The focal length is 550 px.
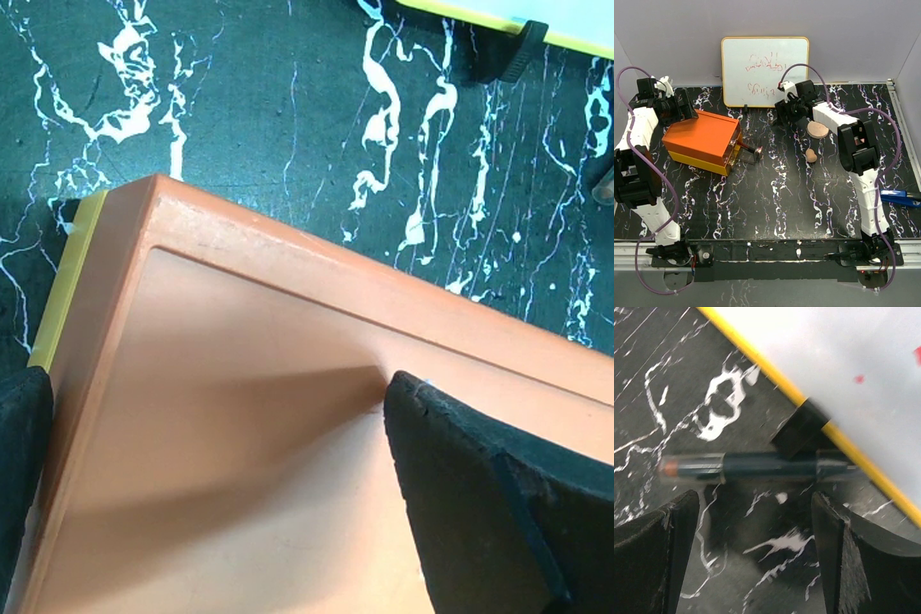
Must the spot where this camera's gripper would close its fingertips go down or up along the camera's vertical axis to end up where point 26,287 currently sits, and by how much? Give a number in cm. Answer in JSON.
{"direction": "up", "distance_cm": 2.8}

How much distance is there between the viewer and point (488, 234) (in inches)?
14.18

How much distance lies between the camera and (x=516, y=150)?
0.36 meters

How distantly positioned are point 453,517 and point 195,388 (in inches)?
2.39

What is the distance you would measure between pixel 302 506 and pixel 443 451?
5.0 centimetres

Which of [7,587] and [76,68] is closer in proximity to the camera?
[7,587]

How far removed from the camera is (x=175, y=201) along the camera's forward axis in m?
0.12

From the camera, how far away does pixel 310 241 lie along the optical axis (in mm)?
134

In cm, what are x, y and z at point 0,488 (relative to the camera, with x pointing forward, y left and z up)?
(10.4, 6.2, -3.7)

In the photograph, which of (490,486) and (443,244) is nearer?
(490,486)

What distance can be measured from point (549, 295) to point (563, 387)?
227 millimetres

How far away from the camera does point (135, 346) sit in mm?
119

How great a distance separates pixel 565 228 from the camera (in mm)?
392

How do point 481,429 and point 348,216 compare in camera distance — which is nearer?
point 481,429

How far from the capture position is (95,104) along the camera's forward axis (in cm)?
23.7

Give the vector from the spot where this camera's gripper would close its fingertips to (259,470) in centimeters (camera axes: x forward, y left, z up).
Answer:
(-0.7, -1.2, -2.3)

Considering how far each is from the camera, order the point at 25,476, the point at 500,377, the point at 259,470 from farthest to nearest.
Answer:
the point at 500,377, the point at 259,470, the point at 25,476

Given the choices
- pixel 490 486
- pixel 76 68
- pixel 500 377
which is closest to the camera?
pixel 490 486

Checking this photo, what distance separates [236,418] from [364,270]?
0.159 ft

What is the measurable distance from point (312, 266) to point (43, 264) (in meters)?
0.16

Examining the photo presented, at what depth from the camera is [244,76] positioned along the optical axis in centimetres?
26.9

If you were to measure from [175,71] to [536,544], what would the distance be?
0.24 m

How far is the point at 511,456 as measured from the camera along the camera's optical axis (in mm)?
93

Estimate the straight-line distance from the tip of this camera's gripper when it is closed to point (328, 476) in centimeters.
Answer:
4.0

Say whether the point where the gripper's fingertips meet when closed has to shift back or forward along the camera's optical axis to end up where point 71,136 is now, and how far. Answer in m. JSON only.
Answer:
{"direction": "forward", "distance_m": 0.087}

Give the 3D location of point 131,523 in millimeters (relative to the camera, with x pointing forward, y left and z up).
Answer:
(126, 42, -51)

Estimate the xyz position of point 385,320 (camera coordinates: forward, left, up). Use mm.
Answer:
(147, -20, -4)
